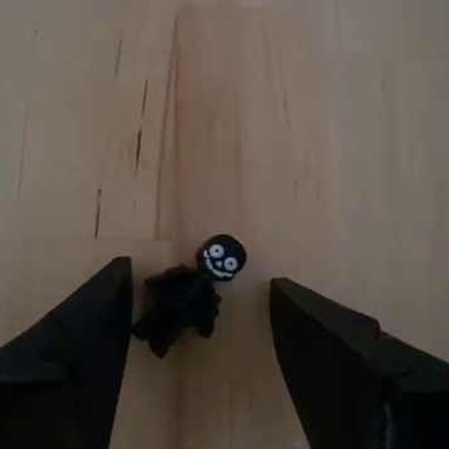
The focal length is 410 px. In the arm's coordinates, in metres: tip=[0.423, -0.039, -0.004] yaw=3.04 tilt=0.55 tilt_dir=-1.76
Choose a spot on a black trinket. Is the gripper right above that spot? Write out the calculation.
Black trinket: at (191, 299)
Going straight down, the gripper lands at: (212, 298)
Offset right in the image: about -0.007 m
Offset up in the image: about -0.001 m
Image right, in the arm's axes = (cos(yaw), sin(yaw)) = (cos(3.04), sin(3.04)) = (-0.995, 0.101)
Image up, in the arm's axes = (-sin(yaw), cos(yaw)) = (-0.101, -0.995)
Move = offset right * image right + offset up * image up = -0.007 * (-0.995, 0.101) + (-0.001) * (-0.101, -0.995) = (0.007, 0.000) m
Target = tip + move = (0.423, -0.039) + (0.007, 0.000) = (0.430, -0.039) m
Distance to move = sqrt(0.007^2 + 0.000^2) = 0.007 m
Lined up (within 0.02 m)? 0.007 < 0.02, so yes
